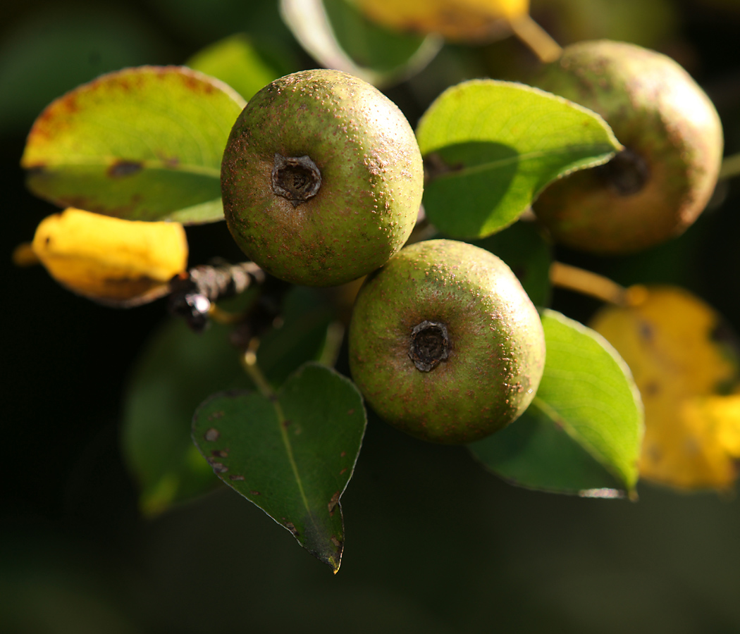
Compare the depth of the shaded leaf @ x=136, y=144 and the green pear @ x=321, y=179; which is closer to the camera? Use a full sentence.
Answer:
Between the shaded leaf @ x=136, y=144 and the green pear @ x=321, y=179, the one closer to the camera is the green pear.
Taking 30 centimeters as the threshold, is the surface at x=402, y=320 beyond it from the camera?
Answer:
no
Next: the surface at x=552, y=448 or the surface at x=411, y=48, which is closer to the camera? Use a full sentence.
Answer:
Depth-wise, of the surface at x=552, y=448 and the surface at x=411, y=48, the nearer is the surface at x=552, y=448.
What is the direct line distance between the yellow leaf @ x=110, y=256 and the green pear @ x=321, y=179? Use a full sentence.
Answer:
The straight-line distance between the yellow leaf @ x=110, y=256 and the green pear @ x=321, y=179 is 5.6 centimeters.
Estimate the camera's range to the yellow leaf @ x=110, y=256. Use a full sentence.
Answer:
The yellow leaf @ x=110, y=256 is at a depth of 17.8 centimeters.
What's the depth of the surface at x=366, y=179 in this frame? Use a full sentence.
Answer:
Measured from the camera, the surface at x=366, y=179 is 13.8 centimeters away.
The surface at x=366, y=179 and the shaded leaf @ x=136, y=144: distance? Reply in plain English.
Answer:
Straight-line distance, the surface at x=366, y=179 to the shaded leaf @ x=136, y=144: 5.6 centimeters.
